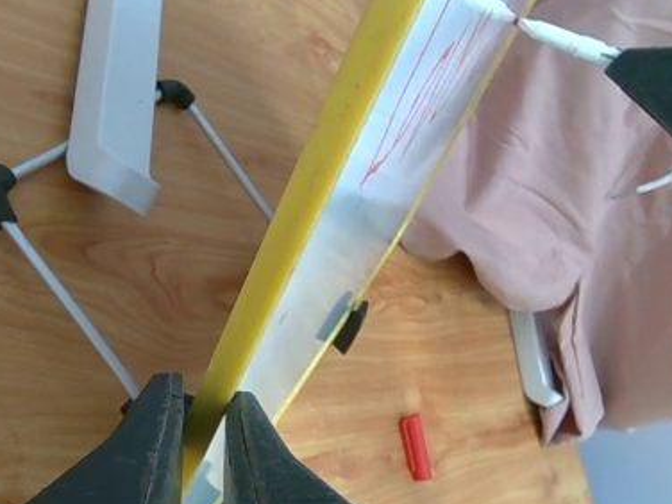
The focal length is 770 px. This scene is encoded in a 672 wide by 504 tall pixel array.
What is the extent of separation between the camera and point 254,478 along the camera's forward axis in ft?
0.301

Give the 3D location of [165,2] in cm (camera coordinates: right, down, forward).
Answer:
(-9.3, -13.5, 41.7)

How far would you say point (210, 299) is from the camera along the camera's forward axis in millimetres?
369

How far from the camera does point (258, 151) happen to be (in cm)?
45.4

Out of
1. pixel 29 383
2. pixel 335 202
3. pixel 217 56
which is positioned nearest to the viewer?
pixel 335 202

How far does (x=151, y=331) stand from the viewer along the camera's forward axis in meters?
0.324

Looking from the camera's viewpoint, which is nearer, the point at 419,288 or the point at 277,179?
the point at 277,179

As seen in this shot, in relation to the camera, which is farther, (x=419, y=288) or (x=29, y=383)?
(x=419, y=288)

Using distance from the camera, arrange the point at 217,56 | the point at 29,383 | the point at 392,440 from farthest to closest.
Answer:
the point at 392,440, the point at 217,56, the point at 29,383

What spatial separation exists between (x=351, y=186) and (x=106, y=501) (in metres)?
0.067

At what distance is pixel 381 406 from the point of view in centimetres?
48.3

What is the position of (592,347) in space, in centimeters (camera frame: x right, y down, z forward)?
(24.1, 9.4, 78.5)

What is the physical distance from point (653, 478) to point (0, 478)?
773 millimetres

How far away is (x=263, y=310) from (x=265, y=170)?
0.333m

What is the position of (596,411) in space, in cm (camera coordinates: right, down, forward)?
(24.4, 15.5, 77.7)

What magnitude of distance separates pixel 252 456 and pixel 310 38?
0.502 metres

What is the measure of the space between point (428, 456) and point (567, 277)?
0.278 metres

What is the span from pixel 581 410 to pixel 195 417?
66.0 cm

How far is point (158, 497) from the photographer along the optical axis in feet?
0.280

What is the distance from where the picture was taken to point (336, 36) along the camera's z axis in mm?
610

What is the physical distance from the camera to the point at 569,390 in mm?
720

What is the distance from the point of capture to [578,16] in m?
0.599

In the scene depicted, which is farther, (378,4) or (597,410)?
(597,410)
